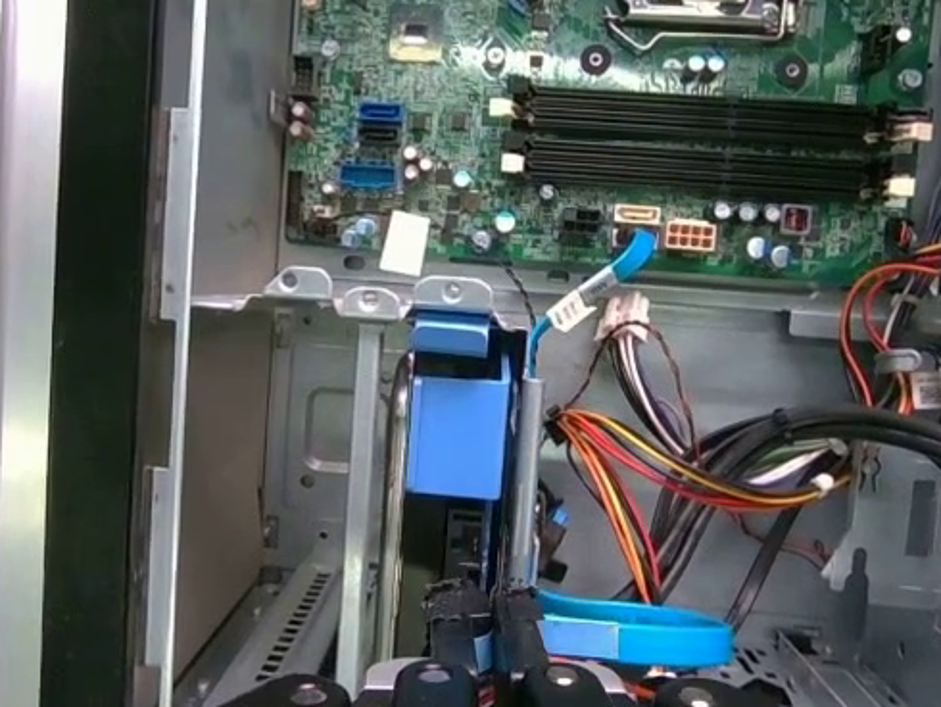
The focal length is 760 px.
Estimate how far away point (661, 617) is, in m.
0.172
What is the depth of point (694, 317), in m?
0.311
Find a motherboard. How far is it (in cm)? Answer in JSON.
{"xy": [555, 60], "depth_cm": 30.0}
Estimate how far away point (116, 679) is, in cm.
16.2
